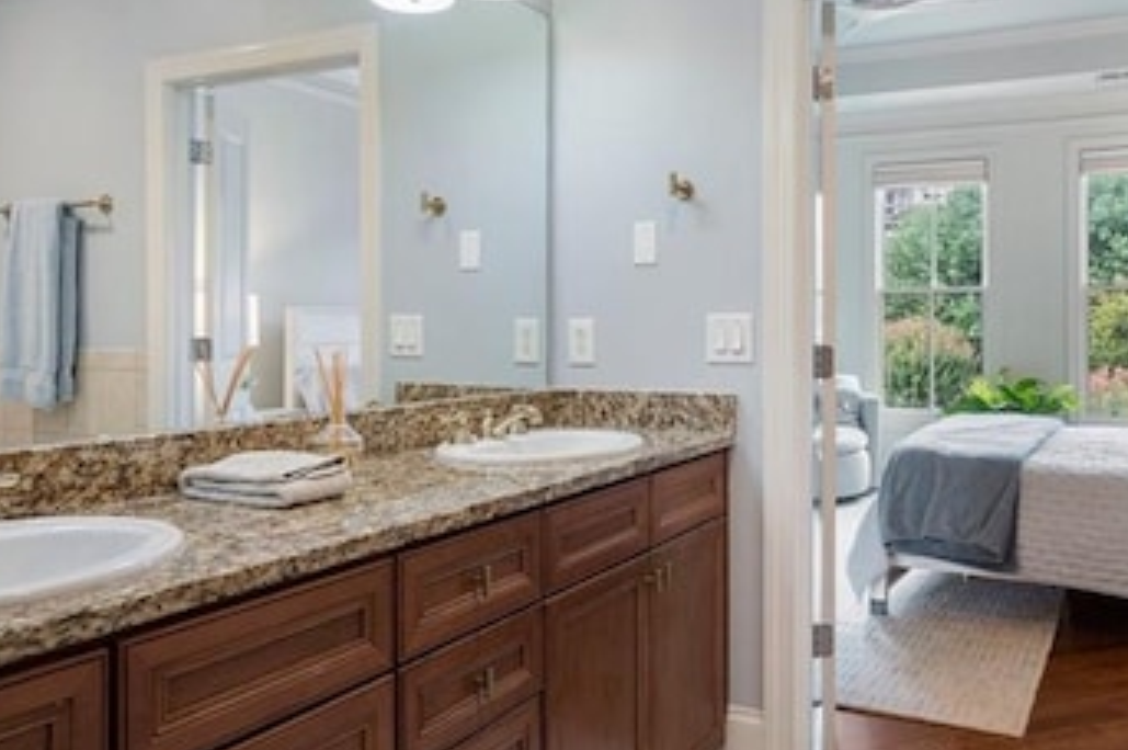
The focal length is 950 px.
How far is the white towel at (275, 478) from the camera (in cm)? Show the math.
Opposite edges: (178, 478), (352, 478)
Physical span ≈ 28.5 cm
Span in pixels = 352 - 178 = 174 px
Depth = focal length × physical span / span in pixels = 950 × 28.5 / 174 = 155.6 cm
